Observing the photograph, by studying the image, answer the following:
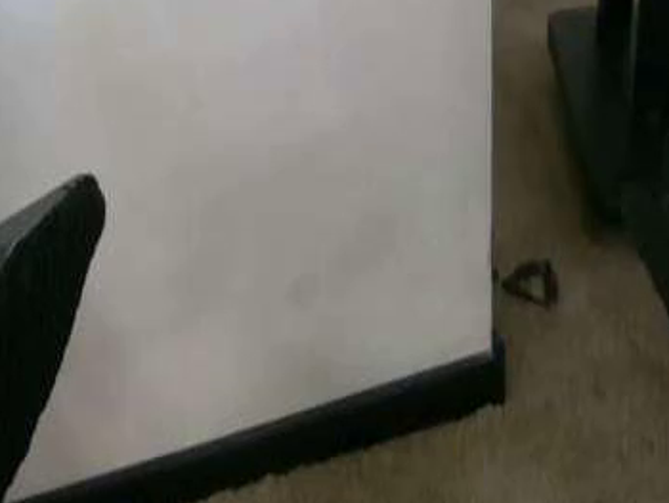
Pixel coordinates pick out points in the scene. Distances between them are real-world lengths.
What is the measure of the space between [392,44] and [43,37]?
9.82 inches

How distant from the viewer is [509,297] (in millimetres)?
739

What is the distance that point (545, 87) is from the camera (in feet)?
3.401

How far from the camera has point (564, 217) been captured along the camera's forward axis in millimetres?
820

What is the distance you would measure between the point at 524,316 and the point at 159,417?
0.407m

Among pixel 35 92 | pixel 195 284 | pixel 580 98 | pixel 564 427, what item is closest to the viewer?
pixel 35 92

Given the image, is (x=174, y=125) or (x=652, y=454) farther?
(x=652, y=454)

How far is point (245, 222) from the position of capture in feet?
1.635

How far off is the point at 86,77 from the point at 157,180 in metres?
0.079

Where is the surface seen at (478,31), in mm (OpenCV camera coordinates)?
(109, -125, 471)

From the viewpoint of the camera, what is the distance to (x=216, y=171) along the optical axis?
474 mm

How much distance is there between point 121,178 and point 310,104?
0.492 ft

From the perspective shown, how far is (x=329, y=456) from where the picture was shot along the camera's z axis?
623mm

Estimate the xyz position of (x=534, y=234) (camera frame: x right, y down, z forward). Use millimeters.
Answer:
(252, -17, 805)

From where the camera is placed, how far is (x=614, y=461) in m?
0.590

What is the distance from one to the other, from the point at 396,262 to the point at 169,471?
0.855ft

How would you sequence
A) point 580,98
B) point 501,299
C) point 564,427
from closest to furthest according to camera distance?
point 564,427 → point 501,299 → point 580,98

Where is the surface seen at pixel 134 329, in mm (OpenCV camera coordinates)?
(-170, 50, 519)

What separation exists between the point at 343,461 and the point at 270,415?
0.083 metres

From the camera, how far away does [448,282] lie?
0.569 m

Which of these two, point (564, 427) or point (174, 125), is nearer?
point (174, 125)

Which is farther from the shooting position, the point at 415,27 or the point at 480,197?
the point at 480,197

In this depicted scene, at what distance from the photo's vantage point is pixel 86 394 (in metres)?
0.538
